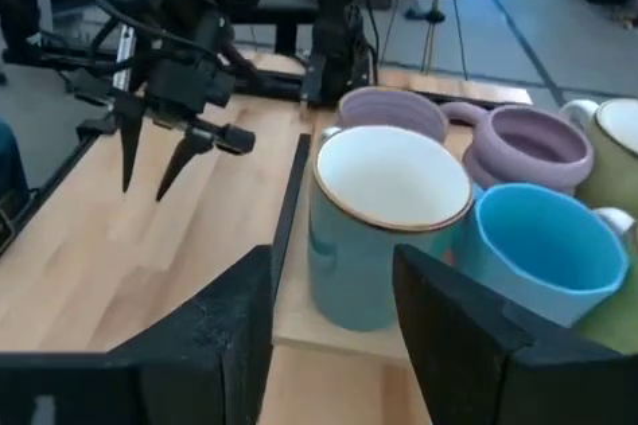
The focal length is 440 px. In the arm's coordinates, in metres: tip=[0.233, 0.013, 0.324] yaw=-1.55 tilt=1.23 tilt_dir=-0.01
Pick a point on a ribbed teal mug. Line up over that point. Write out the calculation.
Ribbed teal mug: at (391, 197)
Spot straight below the gripper: below the image
Error right in the image ≈ 0.048 m
Error up in the image ≈ 0.112 m
Image right, in the arm's axes = (cos(yaw), sin(yaw)) = (cos(-1.55), sin(-1.55)) = (0.021, -1.000)
Image up, in the arm's axes = (-sin(yaw), cos(yaw)) = (1.000, 0.021)
Move = error right * image right + error up * image up = 0.048 * (0.021, -1.000) + 0.112 * (1.000, 0.021) = (0.113, -0.046) m
Goal = tip + move = (0.233, 0.013) + (0.113, -0.046) = (0.346, -0.033) m
Length of the move = sqrt(0.113^2 + (-0.046)^2) = 0.122 m
Lined up before the move (within 0.02 m)? 0.122 >= 0.02, so no
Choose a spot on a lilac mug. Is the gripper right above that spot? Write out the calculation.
Lilac mug: at (535, 135)
Spot straight below the gripper: below the image
Error right in the image ≈ 0.190 m
Error up in the image ≈ 0.223 m
Image right, in the arm's axes = (cos(yaw), sin(yaw)) = (cos(-1.55), sin(-1.55)) = (0.021, -1.000)
Image up, in the arm's axes = (-sin(yaw), cos(yaw)) = (1.000, 0.021)
Move = error right * image right + error up * image up = 0.190 * (0.021, -1.000) + 0.223 * (1.000, 0.021) = (0.227, -0.185) m
Goal = tip + move = (0.233, 0.013) + (0.227, -0.185) = (0.460, -0.172) m
Length of the move = sqrt(0.227^2 + (-0.185)^2) = 0.293 m
Lined up (within 0.02 m)? 0.293 >= 0.02, so no
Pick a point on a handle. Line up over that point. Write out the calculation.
Handle: at (579, 109)
Spot straight below the gripper: below the image
Error right in the image ≈ 0.234 m
Error up in the image ≈ 0.249 m
Image right, in the arm's axes = (cos(yaw), sin(yaw)) = (cos(-1.55), sin(-1.55)) = (0.021, -1.000)
Image up, in the arm's axes = (-sin(yaw), cos(yaw)) = (1.000, 0.021)
Move = error right * image right + error up * image up = 0.234 * (0.021, -1.000) + 0.249 * (1.000, 0.021) = (0.254, -0.229) m
Goal = tip + move = (0.233, 0.013) + (0.254, -0.229) = (0.487, -0.216) m
Length of the move = sqrt(0.254^2 + (-0.229)^2) = 0.342 m
Lined up before the move (within 0.02 m)? 0.342 >= 0.02, so no
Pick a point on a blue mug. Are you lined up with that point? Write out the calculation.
Blue mug: at (537, 249)
Spot straight below the gripper: below the image
Error right in the image ≈ 0.175 m
Error up in the image ≈ 0.138 m
Image right, in the arm's axes = (cos(yaw), sin(yaw)) = (cos(-1.55), sin(-1.55)) = (0.021, -1.000)
Image up, in the arm's axes = (-sin(yaw), cos(yaw)) = (1.000, 0.021)
Move = error right * image right + error up * image up = 0.175 * (0.021, -1.000) + 0.138 * (1.000, 0.021) = (0.142, -0.172) m
Goal = tip + move = (0.233, 0.013) + (0.142, -0.172) = (0.375, -0.159) m
Length of the move = sqrt(0.142^2 + (-0.172)^2) = 0.223 m
Lined up (within 0.02 m)? 0.223 >= 0.02, so no
